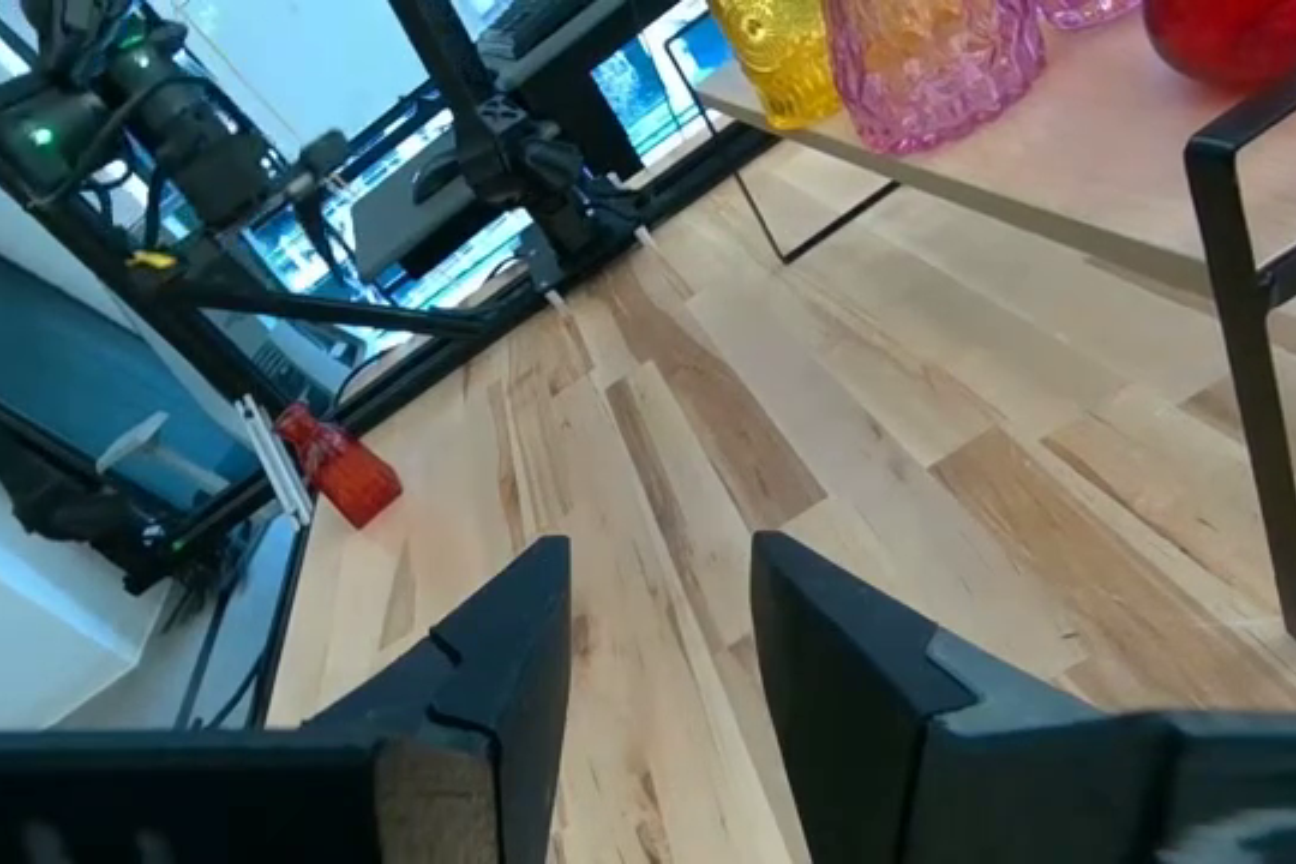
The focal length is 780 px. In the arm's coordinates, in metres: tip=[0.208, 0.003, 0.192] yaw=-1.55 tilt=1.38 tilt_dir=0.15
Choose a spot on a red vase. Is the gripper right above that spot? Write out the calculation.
Red vase: at (1232, 44)
Where the gripper would land: below the image
Error right in the image ≈ 0.153 m
Error up in the image ≈ 0.138 m
Image right, in the arm's axes = (cos(yaw), sin(yaw)) = (cos(-1.55), sin(-1.55)) = (0.021, -1.000)
Image up, in the arm's axes = (-sin(yaw), cos(yaw)) = (1.000, 0.021)
Move = error right · image right + error up · image up = 0.153 · (0.021, -1.000) + 0.138 · (1.000, 0.021) = (0.141, -0.150) m
New position = tip + move = (0.208, 0.003) + (0.141, -0.150) = (0.349, -0.147) m
Distance to move = √(0.141² + (-0.150)²) = 0.206 m
Lined up (within 0.02 m)? 0.206 ≥ 0.02, so no
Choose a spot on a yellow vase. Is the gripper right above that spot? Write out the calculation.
Yellow vase: at (795, 94)
Where the gripper would land: below the image
Error right in the image ≈ 0.071 m
Error up in the image ≈ 0.302 m
Image right, in the arm's axes = (cos(yaw), sin(yaw)) = (cos(-1.55), sin(-1.55)) = (0.021, -1.000)
Image up, in the arm's axes = (-sin(yaw), cos(yaw)) = (1.000, 0.021)
Move = error right · image right + error up · image up = 0.071 · (0.021, -1.000) + 0.302 · (1.000, 0.021) = (0.303, -0.065) m
New position = tip + move = (0.208, 0.003) + (0.303, -0.065) = (0.511, -0.062) m
Distance to move = √(0.303² + (-0.065)²) = 0.310 m
Lined up (within 0.02 m)? 0.310 ≥ 0.02, so no
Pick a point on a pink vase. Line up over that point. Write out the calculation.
Pink vase: at (939, 58)
Where the gripper would land: below the image
Error right in the image ≈ 0.109 m
Error up in the image ≈ 0.212 m
Image right, in the arm's axes = (cos(yaw), sin(yaw)) = (cos(-1.55), sin(-1.55)) = (0.021, -1.000)
Image up, in the arm's axes = (-sin(yaw), cos(yaw)) = (1.000, 0.021)
Move = error right · image right + error up · image up = 0.109 · (0.021, -1.000) + 0.212 · (1.000, 0.021) = (0.214, -0.105) m
New position = tip + move = (0.208, 0.003) + (0.214, -0.105) = (0.422, -0.102) m
Distance to move = √(0.214² + (-0.105)²) = 0.238 m
Already lined up (within 0.02 m)? 0.238 ≥ 0.02, so no
